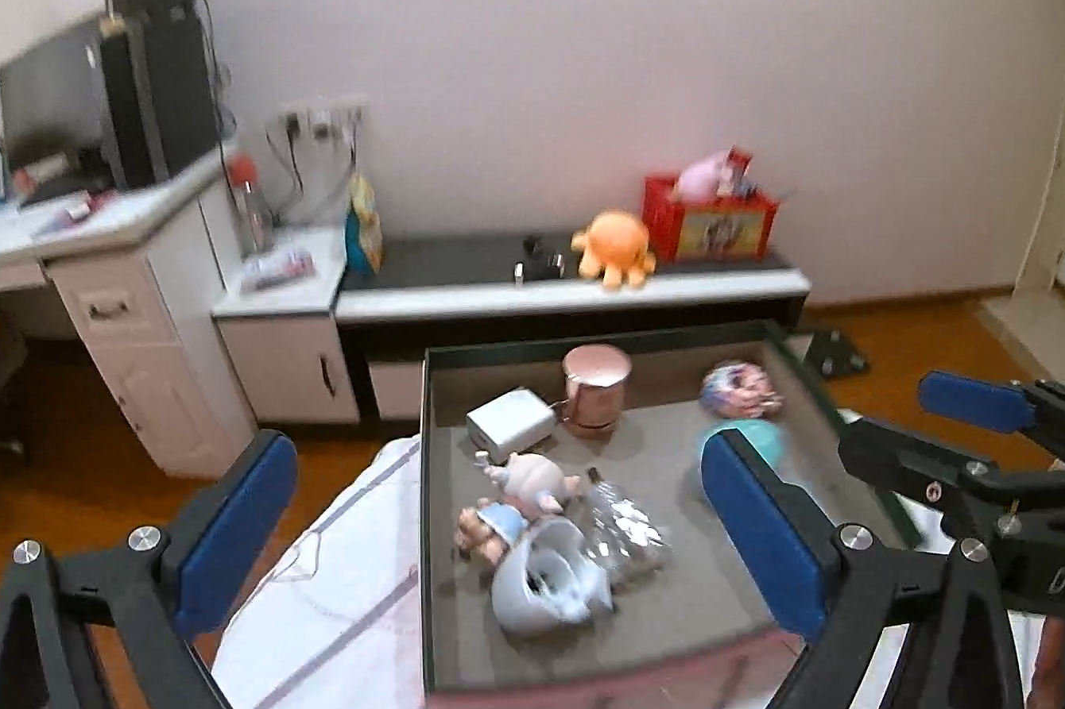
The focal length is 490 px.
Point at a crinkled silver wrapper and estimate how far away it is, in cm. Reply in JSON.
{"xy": [621, 529], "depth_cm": 25.6}
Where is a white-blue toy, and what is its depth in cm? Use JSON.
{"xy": [545, 577], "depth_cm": 21.2}
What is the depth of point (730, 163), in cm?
126.6
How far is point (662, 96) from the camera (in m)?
1.18
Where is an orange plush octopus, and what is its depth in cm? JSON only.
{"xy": [614, 244], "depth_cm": 107.4}
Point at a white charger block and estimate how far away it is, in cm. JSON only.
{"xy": [512, 424], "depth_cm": 32.3}
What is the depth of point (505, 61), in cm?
111.3
